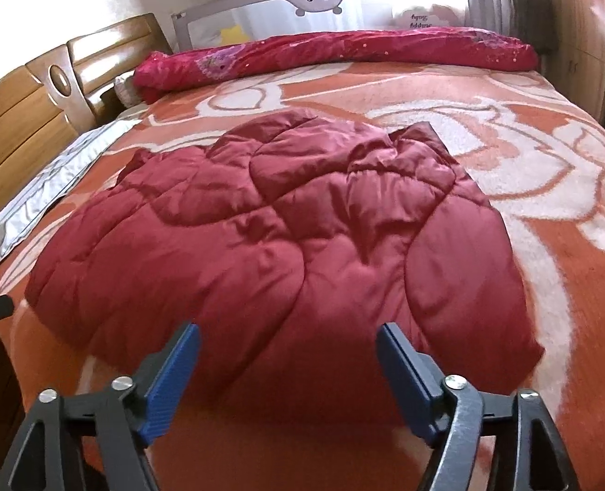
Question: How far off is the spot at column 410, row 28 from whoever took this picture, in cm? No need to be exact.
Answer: It's 112 centimetres away.

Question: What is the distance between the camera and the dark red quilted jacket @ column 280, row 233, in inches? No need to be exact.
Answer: That's 7 inches.

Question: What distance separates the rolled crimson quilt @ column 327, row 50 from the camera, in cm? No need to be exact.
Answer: Its depth is about 89 centimetres.

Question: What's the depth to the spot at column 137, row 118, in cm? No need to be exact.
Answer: Approximately 94 centimetres.

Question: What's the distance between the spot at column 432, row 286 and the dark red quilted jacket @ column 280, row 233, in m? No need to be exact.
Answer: That's roughly 0.10 metres.

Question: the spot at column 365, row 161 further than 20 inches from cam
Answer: No

